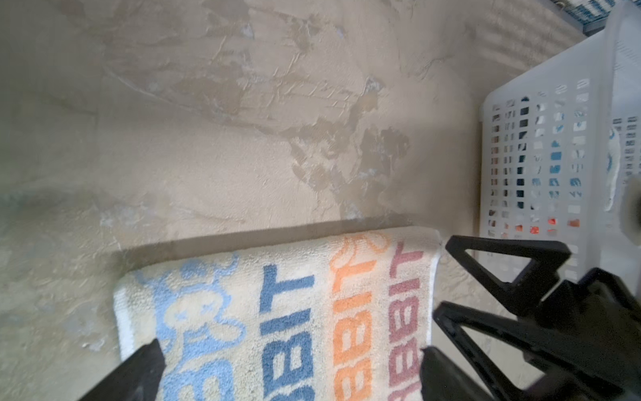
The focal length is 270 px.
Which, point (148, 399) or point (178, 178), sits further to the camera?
point (178, 178)

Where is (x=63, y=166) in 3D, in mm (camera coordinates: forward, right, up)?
(118, -126, 16)

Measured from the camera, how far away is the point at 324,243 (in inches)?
8.33

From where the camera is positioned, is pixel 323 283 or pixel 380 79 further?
pixel 380 79

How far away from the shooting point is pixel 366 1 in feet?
0.75

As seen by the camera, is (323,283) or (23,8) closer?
(23,8)

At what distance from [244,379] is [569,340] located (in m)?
0.19

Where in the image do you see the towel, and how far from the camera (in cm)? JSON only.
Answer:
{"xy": [295, 309], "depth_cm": 19.8}

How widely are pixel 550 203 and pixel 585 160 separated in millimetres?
41

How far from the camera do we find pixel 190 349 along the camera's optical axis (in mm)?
155

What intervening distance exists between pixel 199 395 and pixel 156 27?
0.21 m

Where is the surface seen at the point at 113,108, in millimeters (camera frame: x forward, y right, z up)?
(130, -108, 45)

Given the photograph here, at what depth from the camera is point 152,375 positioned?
83 millimetres

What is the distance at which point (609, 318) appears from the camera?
0.578 feet

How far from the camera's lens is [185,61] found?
0.15 metres

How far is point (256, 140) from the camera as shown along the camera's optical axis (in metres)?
0.18

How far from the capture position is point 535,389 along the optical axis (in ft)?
0.57

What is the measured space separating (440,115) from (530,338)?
0.20 m
